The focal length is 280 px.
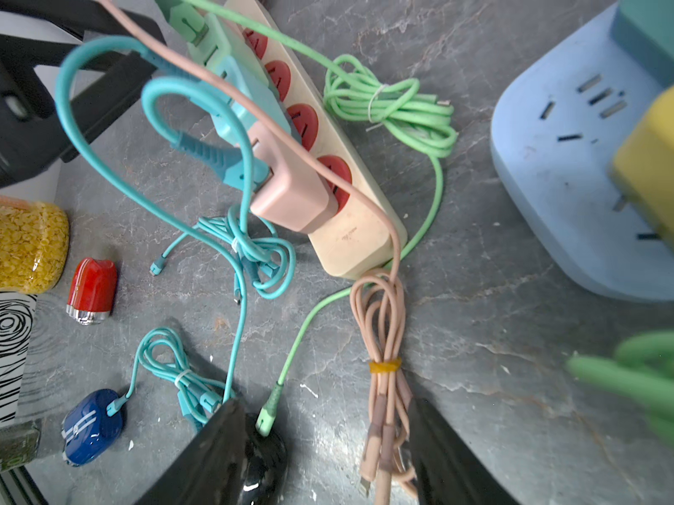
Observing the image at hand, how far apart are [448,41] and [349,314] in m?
0.165

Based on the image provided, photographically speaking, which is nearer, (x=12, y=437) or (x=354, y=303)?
(x=354, y=303)

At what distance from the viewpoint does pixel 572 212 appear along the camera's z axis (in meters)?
0.109

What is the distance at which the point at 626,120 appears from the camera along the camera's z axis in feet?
0.343

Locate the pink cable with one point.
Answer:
[385,389]

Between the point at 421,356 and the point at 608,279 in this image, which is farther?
the point at 421,356

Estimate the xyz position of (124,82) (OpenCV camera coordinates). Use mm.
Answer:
(-93, -69, 119)

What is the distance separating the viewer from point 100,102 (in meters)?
0.114

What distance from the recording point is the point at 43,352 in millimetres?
426

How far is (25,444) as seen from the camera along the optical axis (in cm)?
37.9

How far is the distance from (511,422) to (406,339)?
0.188 ft

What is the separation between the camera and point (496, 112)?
127mm

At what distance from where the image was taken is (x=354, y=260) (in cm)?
15.2

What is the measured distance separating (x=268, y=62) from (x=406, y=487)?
26.0 cm

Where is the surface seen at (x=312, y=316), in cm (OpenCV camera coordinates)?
(-1.6, 3.9, 18.7)

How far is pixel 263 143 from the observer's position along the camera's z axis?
12.6cm

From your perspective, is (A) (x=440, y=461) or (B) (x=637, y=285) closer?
(A) (x=440, y=461)

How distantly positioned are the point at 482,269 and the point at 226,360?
0.199m
